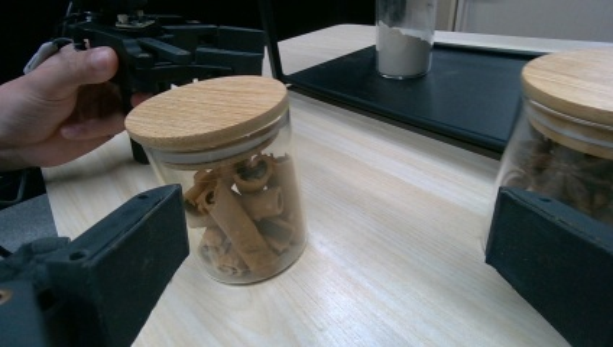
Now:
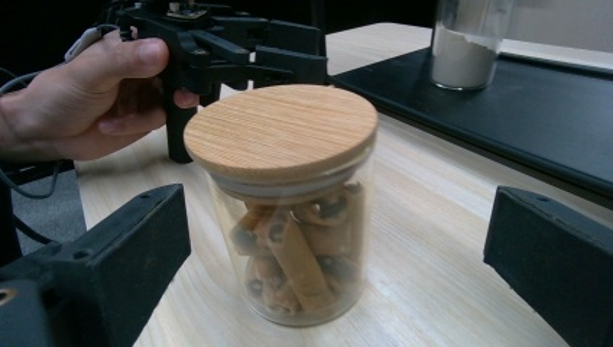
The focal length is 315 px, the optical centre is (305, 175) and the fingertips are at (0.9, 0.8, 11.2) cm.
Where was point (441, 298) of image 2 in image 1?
[370, 250]
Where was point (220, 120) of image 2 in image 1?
[157, 108]
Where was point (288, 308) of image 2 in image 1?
[234, 267]
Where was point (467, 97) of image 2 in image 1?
[409, 84]
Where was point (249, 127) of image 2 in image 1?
[180, 110]
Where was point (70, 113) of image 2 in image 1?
[31, 121]
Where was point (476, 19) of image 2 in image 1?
[408, 14]
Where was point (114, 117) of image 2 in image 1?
[76, 123]
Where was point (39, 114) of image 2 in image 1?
[2, 124]
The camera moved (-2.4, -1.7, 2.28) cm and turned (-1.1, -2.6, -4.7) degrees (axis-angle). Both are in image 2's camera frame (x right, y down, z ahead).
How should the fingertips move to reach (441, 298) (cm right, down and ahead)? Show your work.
Match in image 1: (370, 250)
Lens distortion: small
With the camera's turn undone = (370, 250) rotated by (1.1, 2.6, 4.7) degrees = (379, 250)
Disparity in x = 379 - 441 = -62 px
Pixels from centre = 379 - 305 = 74 px
Depth = (focal length × move right - pixels from centre × move ahead) / disparity = (315 × (-2.4) - 74 × 2.28) / (-62) = (-756 - 168.72) / (-62) = -924.72 / (-62) = 14.9 cm
Right of the camera = (x - centre x) × depth / focal length = (441 - 305) × 14.9 / 315 = 6.4 cm
Down from the camera = (y - centre y) × depth / focal length = (298 - 175) × 14.9 / 315 = 5.8 cm
Offset = (right, down, depth) - fingertips = (6.4, 5.8, 14.9) - (0.9, 0.8, 11.2) = (5.5, 5.0, 3.7) cm
Between the fingers? no
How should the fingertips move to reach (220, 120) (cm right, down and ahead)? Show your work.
Match in image 1: (157, 108)
Lens distortion: small
With the camera's turn undone = (157, 108) rotated by (1.1, 2.6, 4.7) degrees = (180, 92)
Disparity in x = 180 - 220 = -40 px
Pixels from centre = 180 - 305 = -125 px
Depth = (focal length × move right - pixels from centre × move ahead) / disparity = (315 × (-2.4) - (-125) × 2.28) / (-40) = (-756 - (-285)) / (-40) = -471 / (-40) = 11.8 cm
Right of the camera = (x - centre x) × depth / focal length = (220 - 305) × 11.8 / 315 = -3.2 cm
Down from the camera = (y - centre y) × depth / focal length = (120 - 175) × 11.8 / 315 = -2.1 cm
Offset = (right, down, depth) - fingertips = (-3.2, -2.1, 11.8) - (0.9, 0.8, 11.2) = (-4.1, -2.9, 0.6) cm
Between the fingers? no
